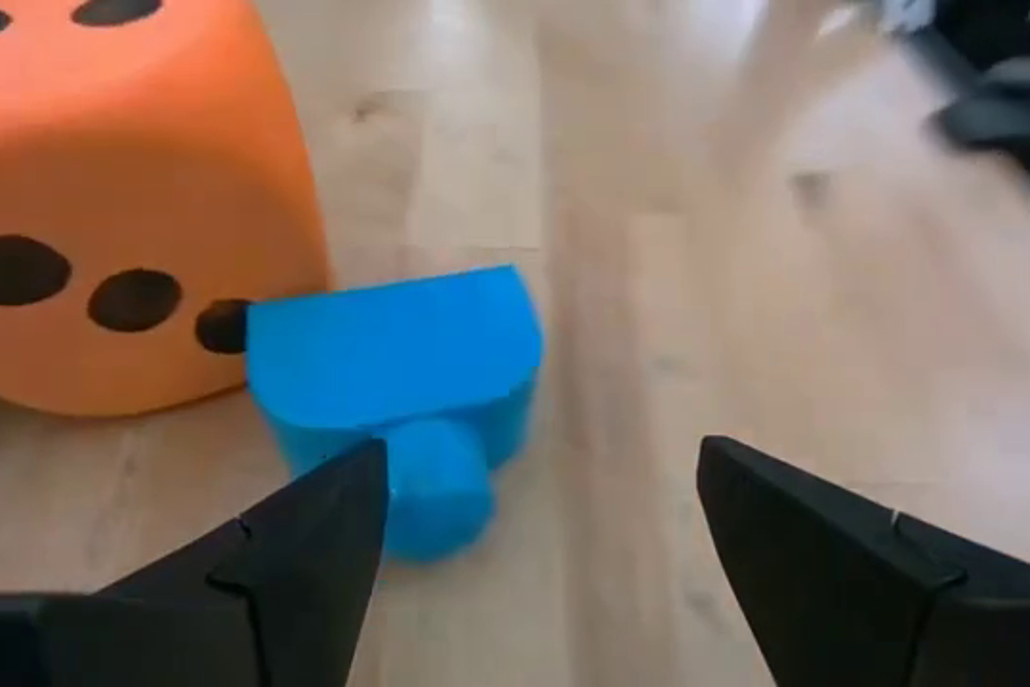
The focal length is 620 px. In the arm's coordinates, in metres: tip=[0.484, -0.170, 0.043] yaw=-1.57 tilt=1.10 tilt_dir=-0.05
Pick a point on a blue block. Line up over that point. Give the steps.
Blue block: at (399, 361)
Spot straight below the gripper: (510, 562)
Gap right in the picture ≈ -0.028 m
Gap up in the picture ≈ 0.029 m
Picture right, in the arm's axes = (cos(yaw), sin(yaw)) = (cos(-1.57), sin(-1.57)) = (0.001, -1.000)
Picture up, in the arm's axes = (-sin(yaw), cos(yaw)) = (1.000, 0.001)
Move = gap right × picture right + gap up × picture up = -0.028 × (0.001, -1.000) + 0.029 × (1.000, 0.001) = (0.029, 0.028) m
Goal = tip + move = (0.484, -0.170) + (0.029, 0.028) = (0.513, -0.142) m
Length of the move = √(0.029² + 0.028²) = 0.040 m
Lined up before the move (within 0.02 m)? 0.040 ≥ 0.02, so no
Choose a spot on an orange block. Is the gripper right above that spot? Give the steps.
Orange block: at (94, 203)
Spot straight below the gripper: (510, 562)
Gap right in the picture ≈ -0.088 m
Gap up in the picture ≈ 0.041 m
Picture right, in the arm's axes = (cos(yaw), sin(yaw)) = (cos(-1.57), sin(-1.57)) = (0.001, -1.000)
Picture up, in the arm's axes = (-sin(yaw), cos(yaw)) = (1.000, 0.001)
Move = gap right × picture right + gap up × picture up = -0.088 × (0.001, -1.000) + 0.041 × (1.000, 0.001) = (0.041, 0.088) m
Goal = tip + move = (0.484, -0.170) + (0.041, 0.088) = (0.525, -0.082) m
Length of the move = √(0.041² + 0.088²) = 0.097 m
Lined up (within 0.02 m)? 0.097 ≥ 0.02, so no
